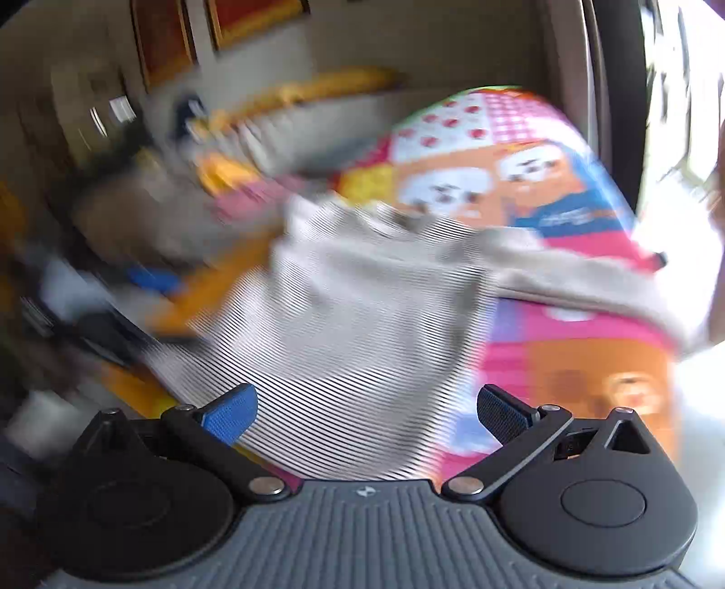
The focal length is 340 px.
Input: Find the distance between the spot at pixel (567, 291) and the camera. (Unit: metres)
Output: 0.334 metres.
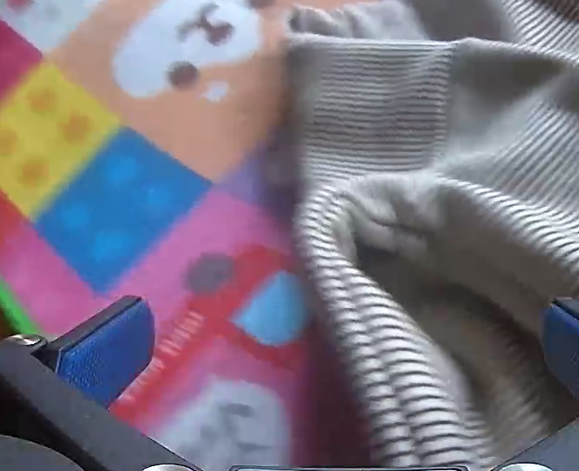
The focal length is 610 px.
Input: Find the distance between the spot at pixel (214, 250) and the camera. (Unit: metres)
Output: 0.341 metres.
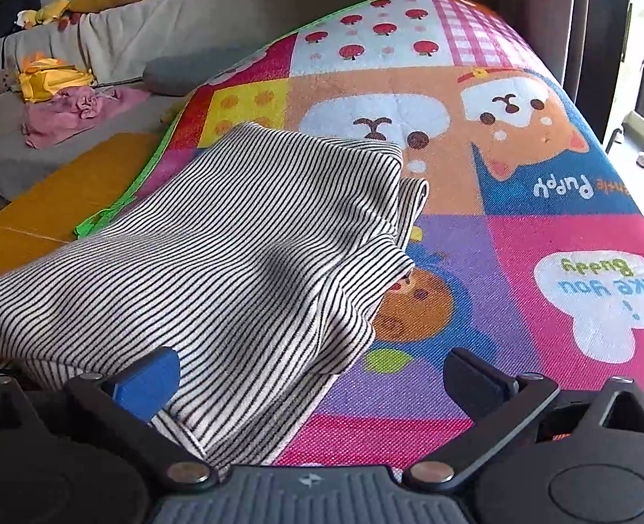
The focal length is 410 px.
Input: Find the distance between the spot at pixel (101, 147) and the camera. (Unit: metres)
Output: 0.509 metres.
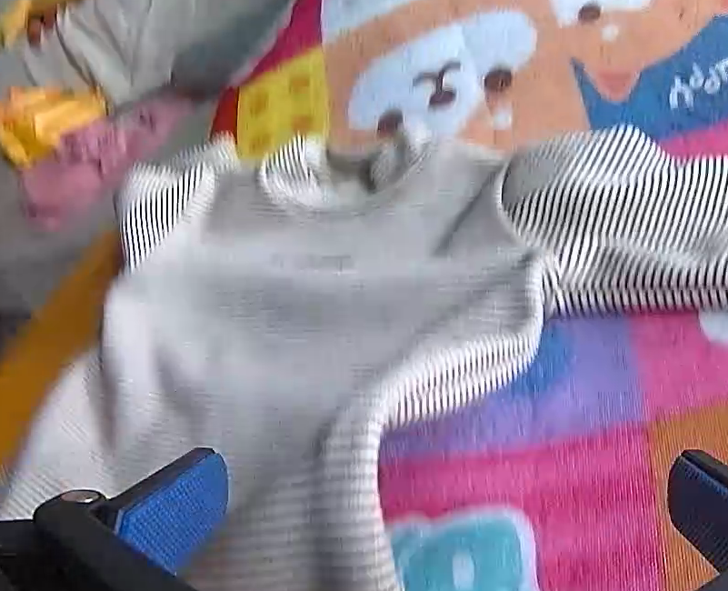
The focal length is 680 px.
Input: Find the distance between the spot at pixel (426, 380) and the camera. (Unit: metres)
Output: 0.305 metres.
